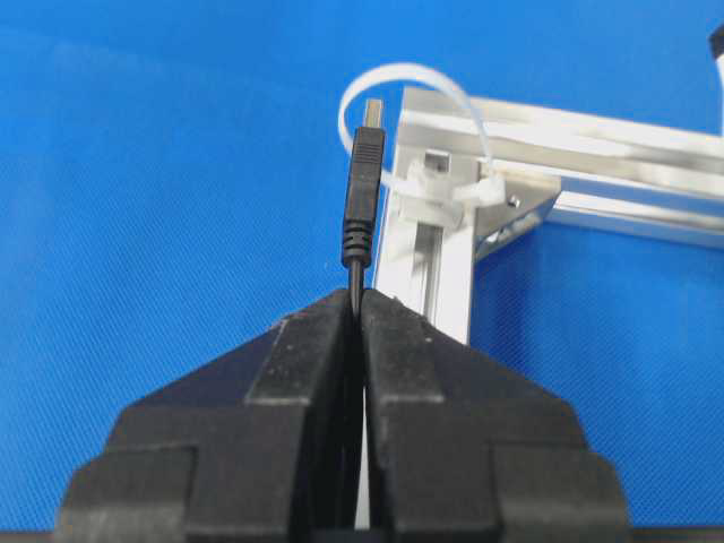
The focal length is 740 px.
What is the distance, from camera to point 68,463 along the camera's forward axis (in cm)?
21.3

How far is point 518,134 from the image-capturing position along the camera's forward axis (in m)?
0.245

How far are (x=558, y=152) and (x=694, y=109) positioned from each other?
0.278 ft

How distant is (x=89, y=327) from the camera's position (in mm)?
234

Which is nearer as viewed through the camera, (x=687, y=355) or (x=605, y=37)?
(x=687, y=355)

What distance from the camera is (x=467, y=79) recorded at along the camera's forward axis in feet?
0.957

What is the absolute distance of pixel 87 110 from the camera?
27.7 cm

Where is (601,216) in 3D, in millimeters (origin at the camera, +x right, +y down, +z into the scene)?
(83, -22, 249)

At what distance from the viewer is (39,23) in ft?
0.981

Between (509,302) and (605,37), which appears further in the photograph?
(605,37)

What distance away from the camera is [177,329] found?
23.4 cm

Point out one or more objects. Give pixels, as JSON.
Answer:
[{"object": "wire", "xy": [364, 181]}]

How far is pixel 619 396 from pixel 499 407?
16.3 centimetres

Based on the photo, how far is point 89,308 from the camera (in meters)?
0.237

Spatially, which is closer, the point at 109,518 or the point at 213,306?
the point at 109,518

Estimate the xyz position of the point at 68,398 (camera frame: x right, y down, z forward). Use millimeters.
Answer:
(-87, 35, 222)

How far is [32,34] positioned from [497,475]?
292 millimetres

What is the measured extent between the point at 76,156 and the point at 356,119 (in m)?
0.104
